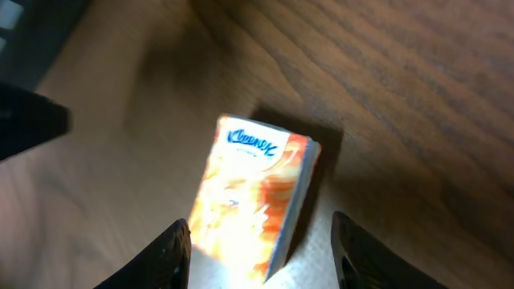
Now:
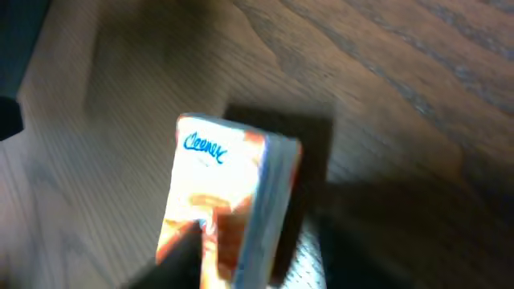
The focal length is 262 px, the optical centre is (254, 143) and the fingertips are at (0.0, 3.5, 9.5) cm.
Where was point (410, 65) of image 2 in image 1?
[407, 118]
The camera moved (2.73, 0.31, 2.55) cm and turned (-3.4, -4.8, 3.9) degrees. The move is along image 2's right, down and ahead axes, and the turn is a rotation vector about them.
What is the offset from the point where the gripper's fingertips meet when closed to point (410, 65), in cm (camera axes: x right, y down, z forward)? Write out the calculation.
Same point in image 1: (407, 118)
Lens distortion: small
Corrected for the turn = (407, 118) rotated by (3.4, 4.8, -3.9) degrees = (437, 89)
Parallax in x = 437 − 410 = 27 px
Pixels from centre = 437 − 254 = 183 px
Depth = (focal length × move right − pixels from centre × move ahead) / parallax = (262 × 2.73 − 183 × 2.55) / 27 = (715.26 − 466.65) / 27 = 248.61 / 27 = 9.2 cm
Right of the camera = (x − centre x) × depth / focal length = (410 − 254) × 9.2 / 262 = 5.5 cm
Down from the camera = (y − centre y) × depth / focal length = (65 − 143) × 9.2 / 262 = -2.7 cm
From the fingertips = (right, down, depth) − fingertips = (5.5, -2.7, 9.2) − (0.0, 3.5, 9.5) = (5.5, -6.2, -0.3) cm
Between the fingers? no
